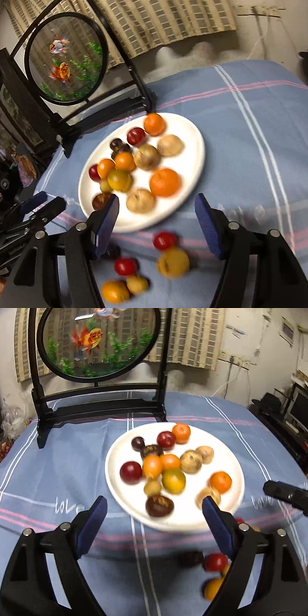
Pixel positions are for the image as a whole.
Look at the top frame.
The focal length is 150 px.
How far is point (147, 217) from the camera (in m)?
0.200
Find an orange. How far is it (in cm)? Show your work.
Pixel: (155, 124)
Opposite edges: (146, 133), (162, 117)
Span in pixels = √((162 − 146)² + (133 − 117)²) = 23 px
Real span ≈ 4.5 cm
Distance = focal length × real span / span in pixels = 150 × 4.5 / 23 = 29.3 cm
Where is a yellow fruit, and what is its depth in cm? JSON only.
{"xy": [173, 262], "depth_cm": 13.1}
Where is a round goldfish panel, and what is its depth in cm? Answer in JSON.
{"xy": [67, 55], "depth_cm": 27.4}
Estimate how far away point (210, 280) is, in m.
0.123
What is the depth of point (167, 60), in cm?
82.1
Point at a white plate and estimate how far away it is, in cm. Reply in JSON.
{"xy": [196, 135], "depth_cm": 23.4}
